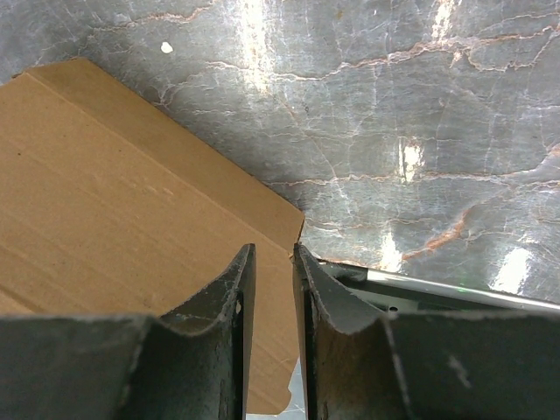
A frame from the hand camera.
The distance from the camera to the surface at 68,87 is 189mm.
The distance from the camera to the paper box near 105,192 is 180mm.
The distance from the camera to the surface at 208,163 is 218mm.
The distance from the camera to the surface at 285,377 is 180mm.
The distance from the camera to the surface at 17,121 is 173mm.
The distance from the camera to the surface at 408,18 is 158mm.
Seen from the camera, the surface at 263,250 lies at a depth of 196mm.
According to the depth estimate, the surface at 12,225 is 161mm from the camera.
